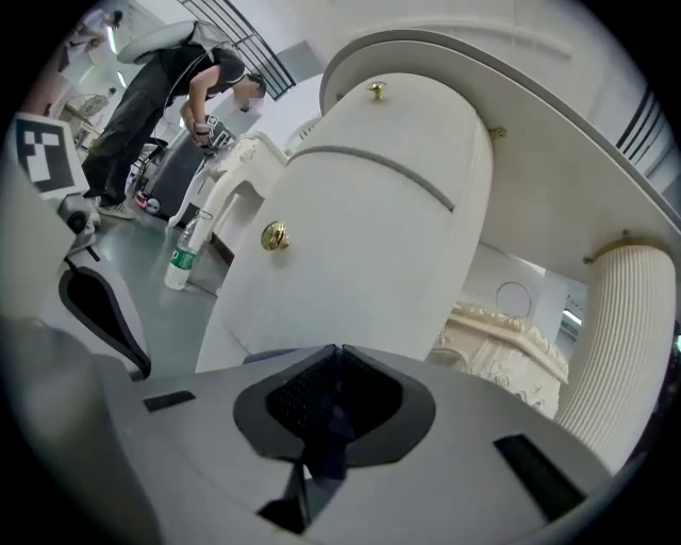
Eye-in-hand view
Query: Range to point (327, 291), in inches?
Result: Depth: 5.2 inches.
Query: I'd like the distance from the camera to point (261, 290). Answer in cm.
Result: The depth is 14.6 centimetres.
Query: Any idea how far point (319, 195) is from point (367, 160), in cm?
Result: I get 5.9 centimetres.
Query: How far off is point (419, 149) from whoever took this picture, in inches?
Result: Approximately 5.3 inches.
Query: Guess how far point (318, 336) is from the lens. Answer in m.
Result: About 0.130 metres.
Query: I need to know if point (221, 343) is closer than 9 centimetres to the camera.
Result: no
